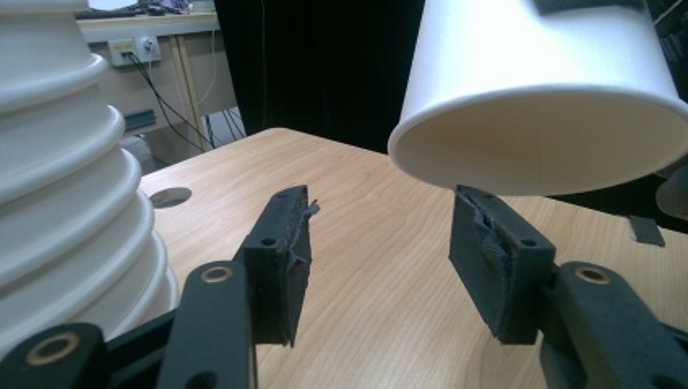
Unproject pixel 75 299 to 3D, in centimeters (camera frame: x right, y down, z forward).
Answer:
(-5.5, 2.1, 7.2)

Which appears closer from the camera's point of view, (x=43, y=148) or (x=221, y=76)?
(x=43, y=148)

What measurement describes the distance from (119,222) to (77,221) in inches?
0.51

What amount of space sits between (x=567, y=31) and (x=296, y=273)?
9.0cm

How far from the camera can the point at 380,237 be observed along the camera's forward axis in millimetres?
338

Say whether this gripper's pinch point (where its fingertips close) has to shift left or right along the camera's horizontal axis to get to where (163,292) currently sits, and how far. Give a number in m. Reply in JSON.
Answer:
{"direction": "left", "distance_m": 0.062}

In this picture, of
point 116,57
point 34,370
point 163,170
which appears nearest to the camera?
point 34,370

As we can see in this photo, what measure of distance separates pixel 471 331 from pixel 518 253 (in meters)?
0.20

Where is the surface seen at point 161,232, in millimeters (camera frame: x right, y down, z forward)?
(-186, 38, 356)

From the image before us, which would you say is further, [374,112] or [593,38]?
[374,112]

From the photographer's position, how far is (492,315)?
8.0 cm

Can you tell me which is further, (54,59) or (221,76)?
(221,76)

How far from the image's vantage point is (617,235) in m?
0.33

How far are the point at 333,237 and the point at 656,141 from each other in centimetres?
26.5

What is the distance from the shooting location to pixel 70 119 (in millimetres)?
72

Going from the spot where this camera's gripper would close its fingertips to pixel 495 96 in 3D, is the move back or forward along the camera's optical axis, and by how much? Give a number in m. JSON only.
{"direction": "back", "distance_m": 0.026}

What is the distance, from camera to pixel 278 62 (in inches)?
54.09

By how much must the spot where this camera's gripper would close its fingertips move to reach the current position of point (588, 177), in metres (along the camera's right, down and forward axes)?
(0.080, -0.014, 0.015)

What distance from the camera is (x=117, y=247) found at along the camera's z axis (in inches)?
3.28

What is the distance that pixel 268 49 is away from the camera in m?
1.34

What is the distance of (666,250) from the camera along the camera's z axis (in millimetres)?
311

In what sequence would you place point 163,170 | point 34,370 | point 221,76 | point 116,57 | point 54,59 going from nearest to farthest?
point 34,370, point 54,59, point 163,170, point 116,57, point 221,76

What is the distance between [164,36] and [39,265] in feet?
5.18

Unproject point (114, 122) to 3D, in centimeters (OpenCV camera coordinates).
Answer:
(-5.7, -1.8, 8.7)

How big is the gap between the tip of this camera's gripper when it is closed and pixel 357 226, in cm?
24.3

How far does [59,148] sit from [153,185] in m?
0.42

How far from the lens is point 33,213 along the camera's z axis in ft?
0.21
